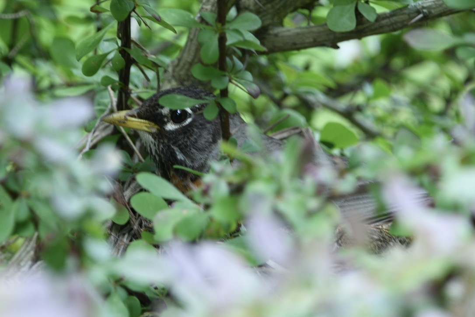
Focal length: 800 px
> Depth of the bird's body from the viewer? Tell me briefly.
Around 0.349 m.
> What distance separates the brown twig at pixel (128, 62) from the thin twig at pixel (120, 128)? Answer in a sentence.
It comes to 0.029 m.
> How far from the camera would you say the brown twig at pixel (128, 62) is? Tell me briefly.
Roughly 0.278 m from the viewpoint.
